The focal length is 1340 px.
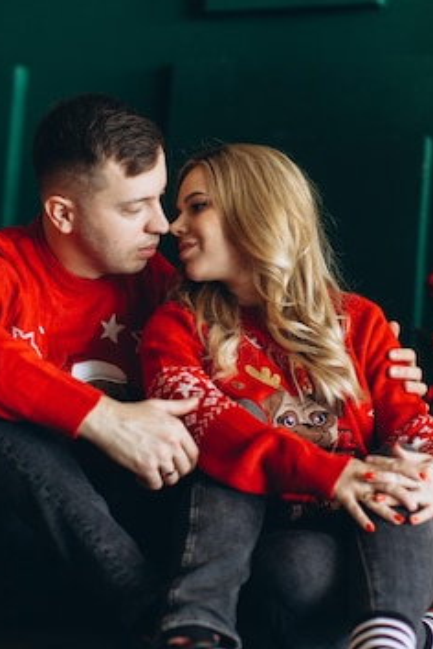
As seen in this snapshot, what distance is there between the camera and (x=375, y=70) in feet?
12.0

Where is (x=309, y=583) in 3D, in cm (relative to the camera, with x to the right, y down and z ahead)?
(13, 36, 190)

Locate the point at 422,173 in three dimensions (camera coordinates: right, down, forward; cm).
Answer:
(55, -41, 357)

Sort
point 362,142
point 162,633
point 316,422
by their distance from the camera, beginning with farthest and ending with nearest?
point 362,142 → point 316,422 → point 162,633

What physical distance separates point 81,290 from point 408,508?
740 millimetres

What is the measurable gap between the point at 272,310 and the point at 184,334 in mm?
145

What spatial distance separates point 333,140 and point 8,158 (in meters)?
1.09

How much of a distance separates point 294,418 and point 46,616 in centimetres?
57

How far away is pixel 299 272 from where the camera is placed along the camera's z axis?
218 cm

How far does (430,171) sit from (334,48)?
1.53 ft

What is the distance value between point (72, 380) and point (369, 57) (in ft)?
6.67

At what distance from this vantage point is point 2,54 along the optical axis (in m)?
4.25

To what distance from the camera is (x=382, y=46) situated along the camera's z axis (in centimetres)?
369

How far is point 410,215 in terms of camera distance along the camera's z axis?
3601mm

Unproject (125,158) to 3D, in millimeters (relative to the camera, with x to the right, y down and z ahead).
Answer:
(-153, -280, 2250)

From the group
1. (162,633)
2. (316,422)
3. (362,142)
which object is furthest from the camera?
(362,142)

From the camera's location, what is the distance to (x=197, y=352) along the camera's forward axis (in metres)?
2.10

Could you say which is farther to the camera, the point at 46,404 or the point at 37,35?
the point at 37,35

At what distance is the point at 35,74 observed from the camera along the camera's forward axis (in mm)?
4182

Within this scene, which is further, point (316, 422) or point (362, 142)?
point (362, 142)

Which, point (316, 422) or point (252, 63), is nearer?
point (316, 422)

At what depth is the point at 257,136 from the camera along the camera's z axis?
380 centimetres

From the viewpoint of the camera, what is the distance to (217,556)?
1.83 meters
